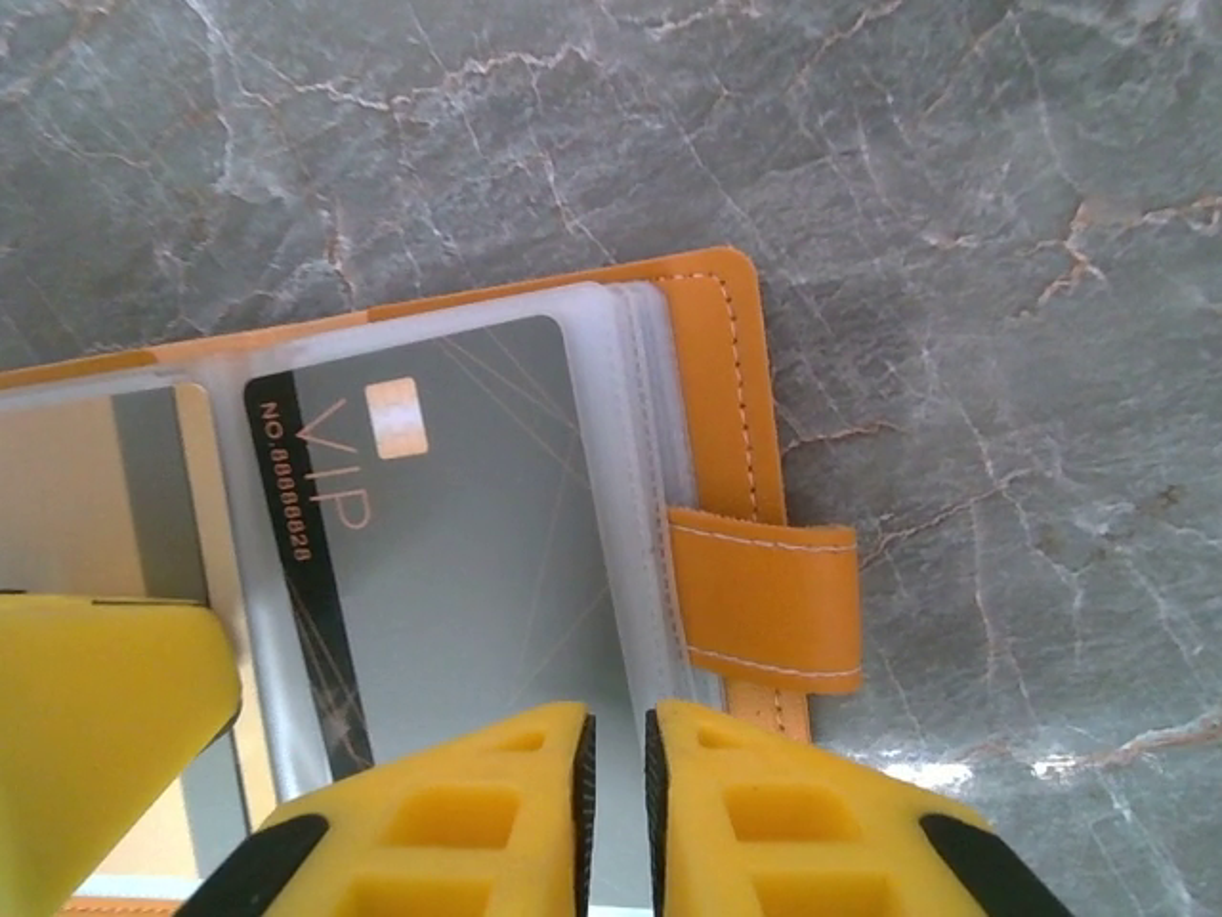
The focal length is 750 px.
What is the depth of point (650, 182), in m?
0.109
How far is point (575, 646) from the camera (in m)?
0.104
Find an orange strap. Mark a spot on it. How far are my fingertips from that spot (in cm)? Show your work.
Where the fingertips would meet: at (621, 733), depth ≈ 9.3 cm
Orange strap: at (764, 602), depth ≈ 9.7 cm
Ahead = object depth - fingertip depth = 9.7 - 9.3 = 0.4 cm
Right of the fingertips ≈ 1.9 cm
Down from the fingertips ≈ -1.6 cm
Total distance = √(ahead² + right² + down²) = √(0.4² + 1.9² + (-1.6)²) = 2.5 cm
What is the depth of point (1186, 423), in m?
0.097
